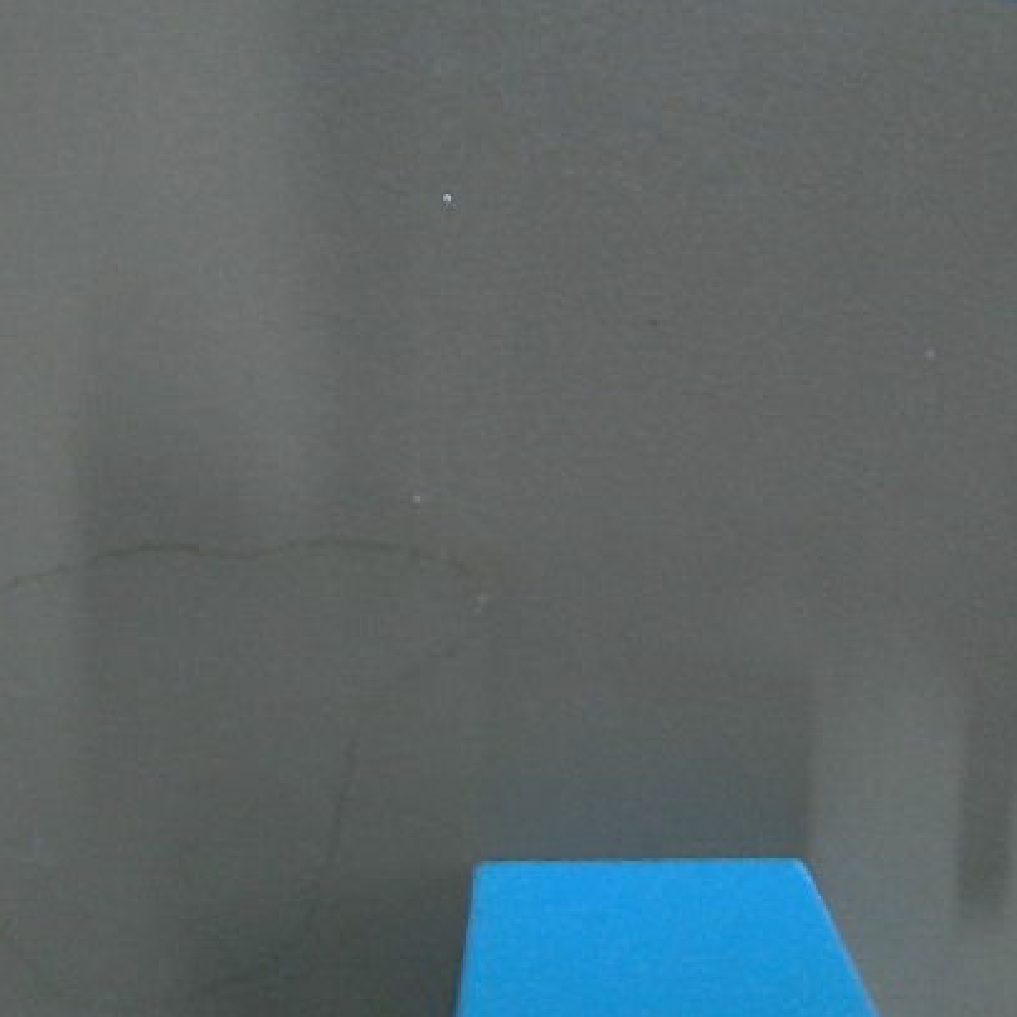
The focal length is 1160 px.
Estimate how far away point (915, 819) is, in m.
0.17
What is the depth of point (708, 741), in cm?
17.0
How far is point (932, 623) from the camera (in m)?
0.17
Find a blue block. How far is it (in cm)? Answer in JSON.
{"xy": [607, 967], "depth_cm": 14.1}
